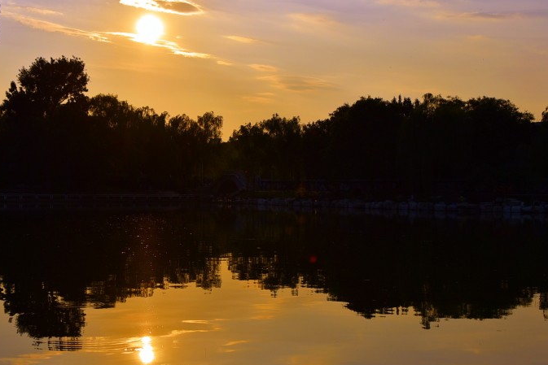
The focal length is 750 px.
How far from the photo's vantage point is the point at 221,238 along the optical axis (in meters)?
42.2

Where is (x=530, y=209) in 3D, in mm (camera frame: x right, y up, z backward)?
(24228, -2542, -71098)

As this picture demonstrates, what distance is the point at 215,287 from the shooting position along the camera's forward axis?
2195 cm

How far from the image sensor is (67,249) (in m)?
32.9

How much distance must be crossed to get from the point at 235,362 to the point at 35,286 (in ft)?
34.9

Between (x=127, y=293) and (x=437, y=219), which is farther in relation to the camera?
(x=437, y=219)

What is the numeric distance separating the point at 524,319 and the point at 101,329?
9349 millimetres

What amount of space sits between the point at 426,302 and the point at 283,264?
9.86m

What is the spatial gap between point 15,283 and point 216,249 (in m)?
13.7

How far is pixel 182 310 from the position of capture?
58.9 ft

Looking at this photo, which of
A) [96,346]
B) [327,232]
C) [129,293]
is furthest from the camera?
[327,232]

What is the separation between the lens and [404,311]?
17.8 metres

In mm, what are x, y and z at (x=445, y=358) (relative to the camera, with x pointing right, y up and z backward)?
(3018, -3104, -13188)

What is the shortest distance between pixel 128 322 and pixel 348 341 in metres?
4.88

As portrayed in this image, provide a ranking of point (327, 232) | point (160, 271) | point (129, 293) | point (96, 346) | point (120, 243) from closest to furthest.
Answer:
1. point (96, 346)
2. point (129, 293)
3. point (160, 271)
4. point (120, 243)
5. point (327, 232)

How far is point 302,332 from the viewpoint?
50.7 ft

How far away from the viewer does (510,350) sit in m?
13.9

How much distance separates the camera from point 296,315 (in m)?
17.5

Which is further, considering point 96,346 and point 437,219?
point 437,219

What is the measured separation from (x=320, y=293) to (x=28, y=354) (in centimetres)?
929

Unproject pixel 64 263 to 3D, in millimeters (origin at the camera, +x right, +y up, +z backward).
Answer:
(-7588, -2953, -27186)

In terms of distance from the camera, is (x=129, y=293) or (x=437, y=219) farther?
(x=437, y=219)

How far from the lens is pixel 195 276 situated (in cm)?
2429
